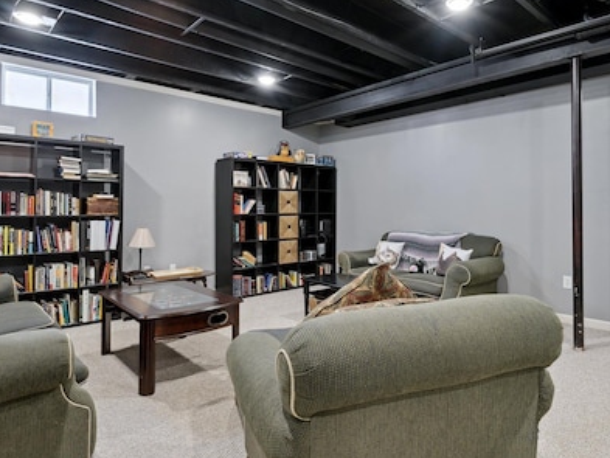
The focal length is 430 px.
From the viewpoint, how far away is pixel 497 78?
4.04m

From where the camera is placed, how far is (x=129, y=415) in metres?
2.51

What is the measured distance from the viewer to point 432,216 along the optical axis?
17.3ft

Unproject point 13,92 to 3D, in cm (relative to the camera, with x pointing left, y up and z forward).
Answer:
(286, 135, 452)

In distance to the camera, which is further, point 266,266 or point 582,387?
point 266,266

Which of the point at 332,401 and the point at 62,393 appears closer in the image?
the point at 332,401

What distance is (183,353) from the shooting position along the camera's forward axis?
139 inches

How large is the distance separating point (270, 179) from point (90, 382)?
12.1 ft

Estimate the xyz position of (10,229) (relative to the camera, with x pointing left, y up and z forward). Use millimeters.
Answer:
(2665, 3, 4186)

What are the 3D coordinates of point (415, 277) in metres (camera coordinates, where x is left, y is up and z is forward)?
(-1.15, -0.50, 4.40)

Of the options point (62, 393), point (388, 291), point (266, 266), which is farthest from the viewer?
point (266, 266)

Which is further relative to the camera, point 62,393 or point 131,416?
point 131,416

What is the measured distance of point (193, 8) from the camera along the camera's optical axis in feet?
11.1

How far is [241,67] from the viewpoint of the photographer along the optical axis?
16.3ft

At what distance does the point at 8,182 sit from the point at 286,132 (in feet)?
11.7

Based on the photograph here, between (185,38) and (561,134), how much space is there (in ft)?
12.3

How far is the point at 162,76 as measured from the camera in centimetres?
498

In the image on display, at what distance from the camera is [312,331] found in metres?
1.02

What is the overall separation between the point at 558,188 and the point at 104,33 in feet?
15.0

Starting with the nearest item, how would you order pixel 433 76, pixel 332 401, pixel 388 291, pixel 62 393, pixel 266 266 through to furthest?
1. pixel 332 401
2. pixel 388 291
3. pixel 62 393
4. pixel 433 76
5. pixel 266 266

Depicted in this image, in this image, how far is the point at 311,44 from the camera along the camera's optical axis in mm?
4199

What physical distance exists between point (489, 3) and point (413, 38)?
2.81 ft

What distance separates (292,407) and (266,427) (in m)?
0.18
